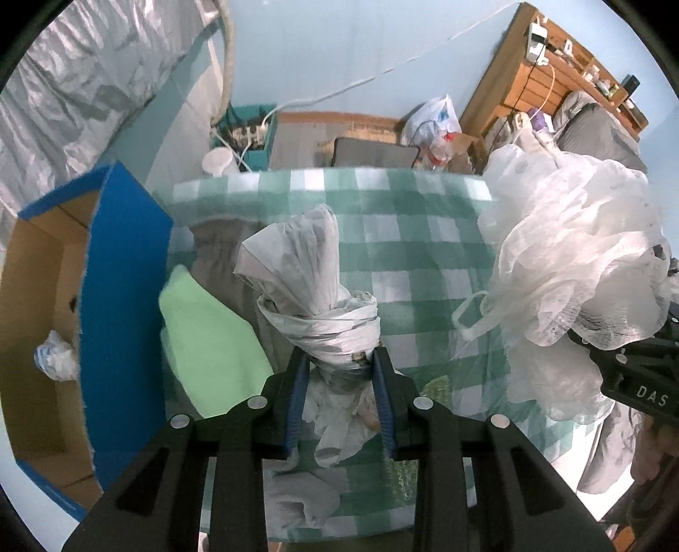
### Quick one: depth of the spot at pixel (x=379, y=131)?
about 115.9 cm

### In this image, is the spot at pixel (x=511, y=135) over 140 cm away from the camera? True or false?
false

### Has the knotted plastic bag near (x=316, y=297) got more than 4 cm of space between it and the camera? True or false?
true

### Please compute the straight-line distance between the knotted plastic bag near (x=316, y=297) and the spot at pixel (x=389, y=482).
about 20.5 cm

### The spot at pixel (x=155, y=398) and the spot at pixel (x=384, y=175): which one is nearer to the camera?
the spot at pixel (x=155, y=398)

